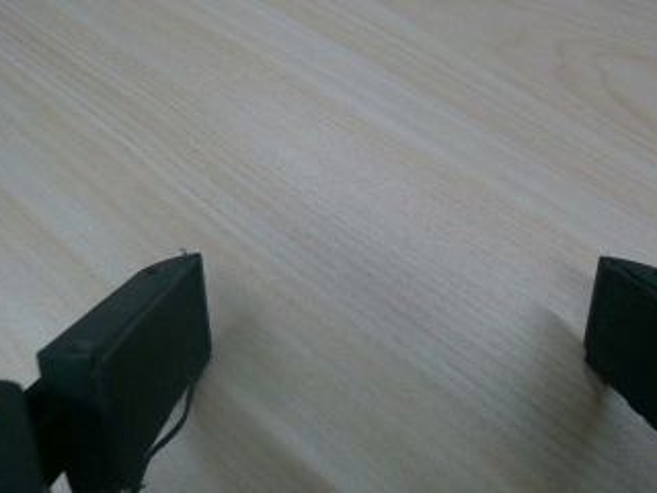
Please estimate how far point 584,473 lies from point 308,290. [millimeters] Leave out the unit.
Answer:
70
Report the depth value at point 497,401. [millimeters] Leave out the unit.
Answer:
94
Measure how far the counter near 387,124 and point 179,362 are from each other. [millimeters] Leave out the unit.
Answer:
89
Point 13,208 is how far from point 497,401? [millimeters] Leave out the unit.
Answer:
131
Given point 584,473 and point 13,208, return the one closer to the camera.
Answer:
point 584,473
